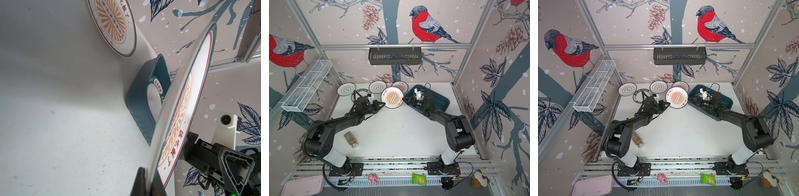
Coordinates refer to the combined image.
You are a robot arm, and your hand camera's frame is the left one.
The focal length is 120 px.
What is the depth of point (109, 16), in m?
0.288
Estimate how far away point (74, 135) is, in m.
0.192
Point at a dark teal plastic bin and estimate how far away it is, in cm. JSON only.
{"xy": [139, 92], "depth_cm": 29.2}
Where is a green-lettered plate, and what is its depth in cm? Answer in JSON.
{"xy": [154, 96], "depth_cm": 44.6}
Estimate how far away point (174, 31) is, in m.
0.493
